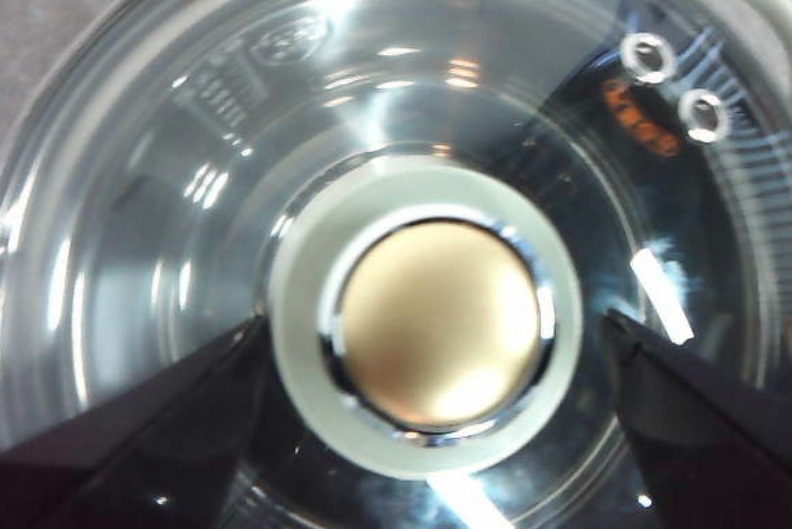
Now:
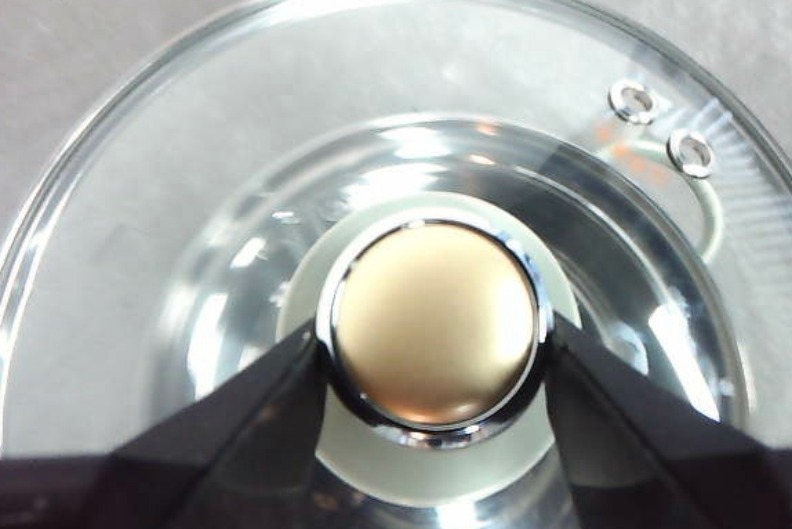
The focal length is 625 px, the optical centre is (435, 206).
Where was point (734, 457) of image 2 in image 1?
on the gripper
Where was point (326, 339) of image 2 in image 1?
moved
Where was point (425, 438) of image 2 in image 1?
moved
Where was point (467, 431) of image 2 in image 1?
moved
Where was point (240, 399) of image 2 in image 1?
on the gripper
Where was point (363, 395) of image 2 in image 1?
moved
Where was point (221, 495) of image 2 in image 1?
on the gripper
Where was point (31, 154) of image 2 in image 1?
out of view
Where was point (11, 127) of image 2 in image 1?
out of view
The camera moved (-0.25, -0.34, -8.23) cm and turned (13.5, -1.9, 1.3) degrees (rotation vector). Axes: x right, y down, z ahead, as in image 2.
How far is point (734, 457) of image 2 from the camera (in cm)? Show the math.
Match in image 1: it moves with the camera, so can't triangulate
Depth ≈ 6.5 cm
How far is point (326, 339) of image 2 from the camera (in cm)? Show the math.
Match in image 1: it moved, so can't triangulate
Depth ≈ 11.4 cm
